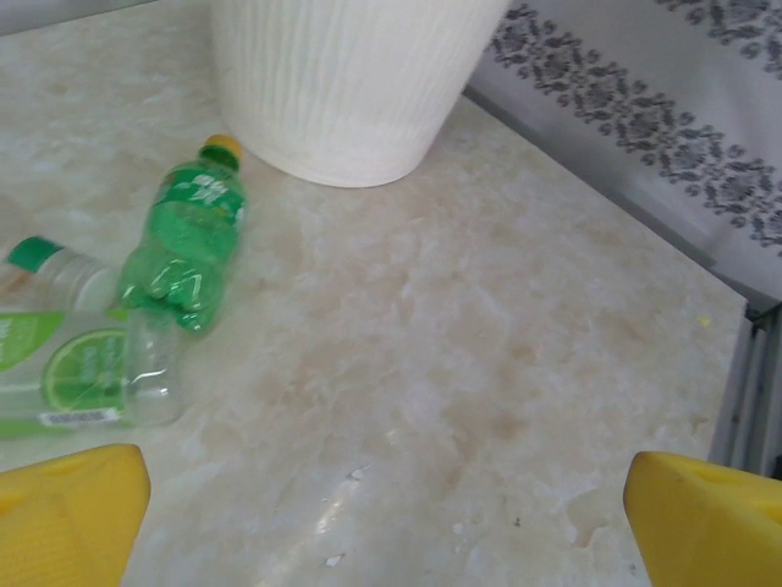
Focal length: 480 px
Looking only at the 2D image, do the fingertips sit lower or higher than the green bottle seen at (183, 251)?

lower

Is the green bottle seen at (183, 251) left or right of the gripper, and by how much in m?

left: 0.125 metres

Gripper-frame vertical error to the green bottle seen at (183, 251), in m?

down: 0.032 metres

